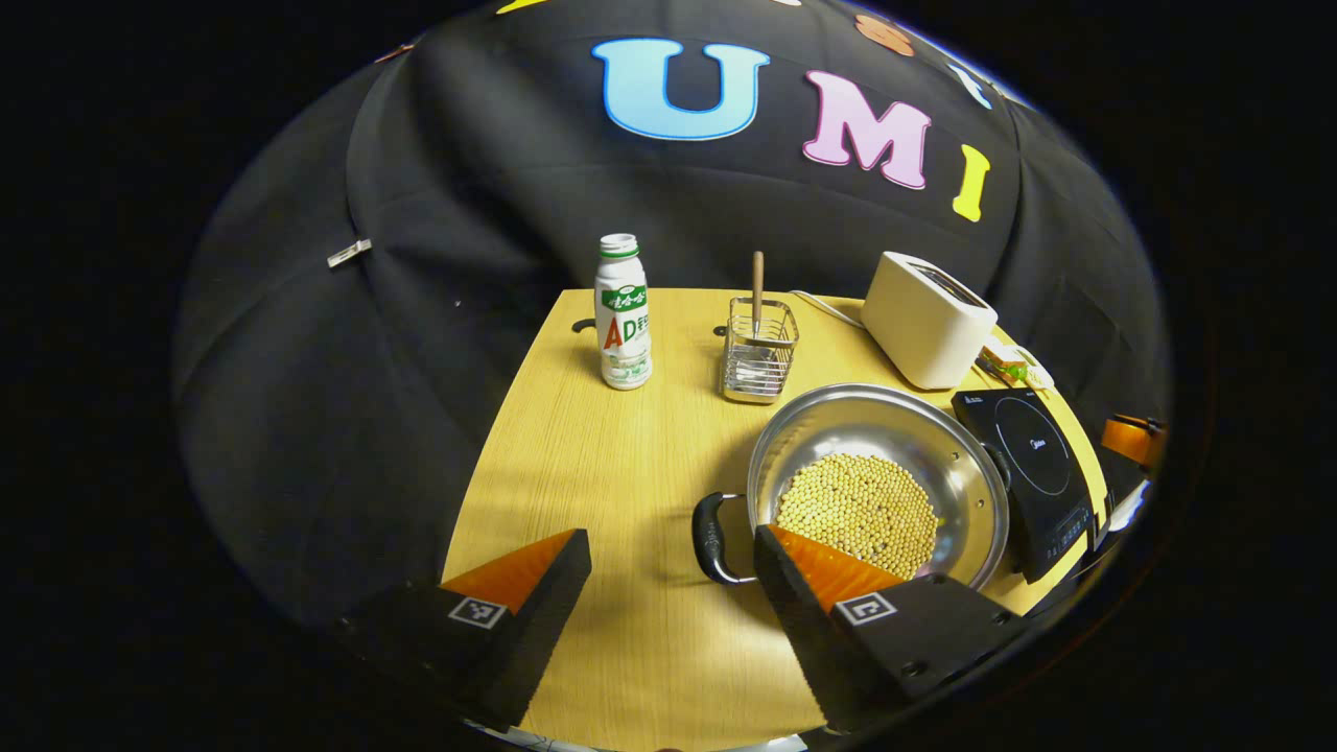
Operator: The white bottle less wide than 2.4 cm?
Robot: No
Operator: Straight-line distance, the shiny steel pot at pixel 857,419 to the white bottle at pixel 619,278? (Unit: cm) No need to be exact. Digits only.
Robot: 29
